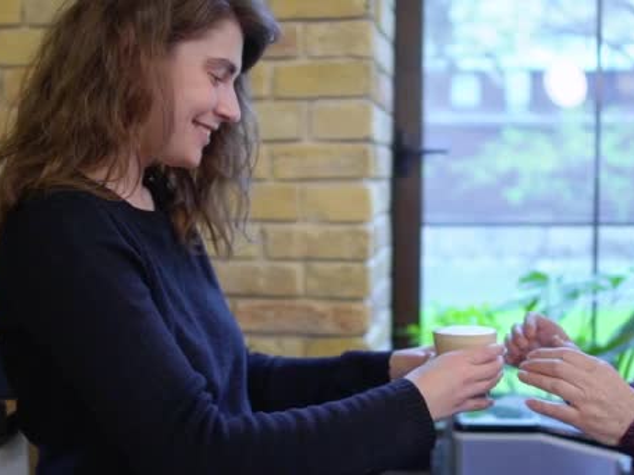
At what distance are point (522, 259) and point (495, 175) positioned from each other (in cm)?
22

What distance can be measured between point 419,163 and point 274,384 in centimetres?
87

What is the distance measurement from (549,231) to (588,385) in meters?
0.99

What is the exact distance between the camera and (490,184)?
205 cm

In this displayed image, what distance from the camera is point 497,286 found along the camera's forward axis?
6.85 feet

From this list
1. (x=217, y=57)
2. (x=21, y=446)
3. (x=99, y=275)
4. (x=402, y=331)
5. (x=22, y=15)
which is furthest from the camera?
(x=402, y=331)

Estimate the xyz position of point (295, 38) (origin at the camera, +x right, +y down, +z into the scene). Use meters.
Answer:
(-0.04, -0.41, 1.69)

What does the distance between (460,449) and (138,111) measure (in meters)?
0.92

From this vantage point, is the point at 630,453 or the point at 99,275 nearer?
the point at 99,275

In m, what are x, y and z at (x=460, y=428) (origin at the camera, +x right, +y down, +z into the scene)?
(0.28, 0.37, 1.57)

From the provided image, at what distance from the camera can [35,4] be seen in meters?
1.75

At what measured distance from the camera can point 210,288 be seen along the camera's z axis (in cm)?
121

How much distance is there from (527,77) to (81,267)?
1430 millimetres

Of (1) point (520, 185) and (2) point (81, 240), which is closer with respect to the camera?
(2) point (81, 240)

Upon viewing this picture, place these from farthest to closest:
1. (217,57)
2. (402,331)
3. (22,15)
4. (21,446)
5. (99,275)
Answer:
(402,331)
(22,15)
(21,446)
(217,57)
(99,275)

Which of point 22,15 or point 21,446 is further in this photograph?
point 22,15

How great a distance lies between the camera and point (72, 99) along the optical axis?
102cm

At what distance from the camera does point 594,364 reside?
1111 millimetres

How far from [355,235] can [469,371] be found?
2.30 feet

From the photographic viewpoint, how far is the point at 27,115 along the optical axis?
41.5 inches

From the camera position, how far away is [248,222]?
5.70 ft

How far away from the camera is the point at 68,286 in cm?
87

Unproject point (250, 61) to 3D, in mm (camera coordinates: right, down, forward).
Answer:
(-104, -277, 1296)
